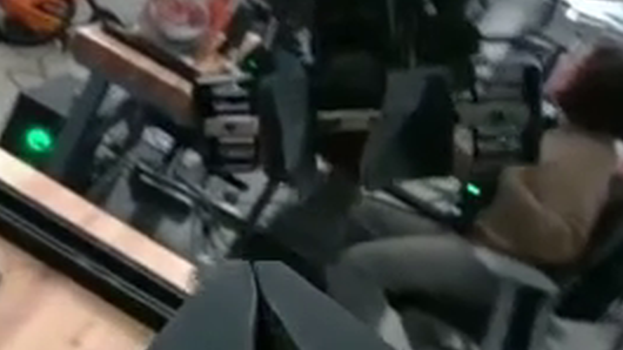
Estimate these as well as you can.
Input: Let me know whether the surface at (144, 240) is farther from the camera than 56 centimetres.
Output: Yes
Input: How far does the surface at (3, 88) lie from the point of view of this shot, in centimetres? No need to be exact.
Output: 366
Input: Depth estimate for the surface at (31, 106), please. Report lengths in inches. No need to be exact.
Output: 89
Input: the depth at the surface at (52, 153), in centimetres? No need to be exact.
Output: 200
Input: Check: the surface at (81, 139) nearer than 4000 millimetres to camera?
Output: Yes
